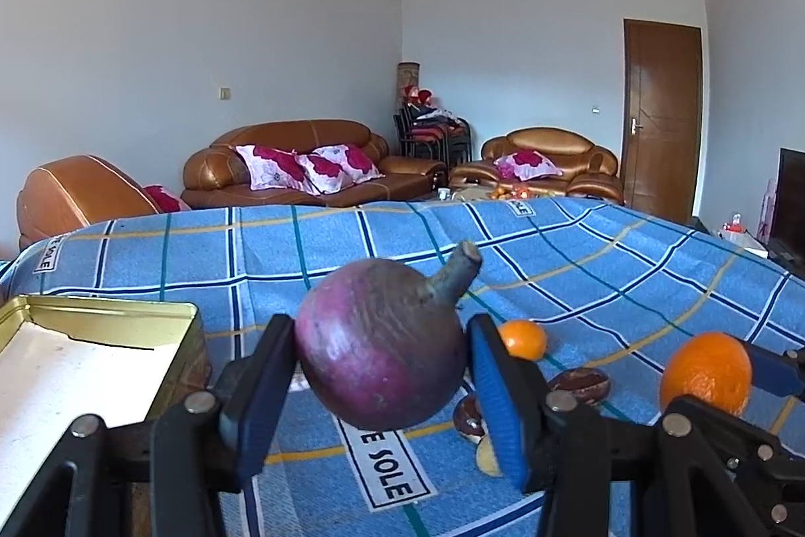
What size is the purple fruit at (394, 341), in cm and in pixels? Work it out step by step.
True span ≈ 4.4 cm
Edge pixels: (300, 359), (462, 329)
Apparent span = √((462 - 300)² + (359 - 329)²) = 165 px
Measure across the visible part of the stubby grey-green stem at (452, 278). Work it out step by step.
True span ≈ 1.8 cm
Edge pixels: (434, 300), (478, 249)
Apparent span = √((478 - 434)² + (300 - 249)²) = 67 px
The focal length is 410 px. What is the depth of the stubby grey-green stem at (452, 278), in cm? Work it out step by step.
Distance = focal length · true span / apparent span = 410 · 1.8 / 67 = 11.0 cm
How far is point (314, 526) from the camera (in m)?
0.154
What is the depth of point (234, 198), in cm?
228.3
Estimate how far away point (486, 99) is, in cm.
426.7
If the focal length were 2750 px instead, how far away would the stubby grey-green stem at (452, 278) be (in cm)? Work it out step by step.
Distance = focal length · true span / apparent span = 2750 · 1.8 / 67 = 73.9 cm
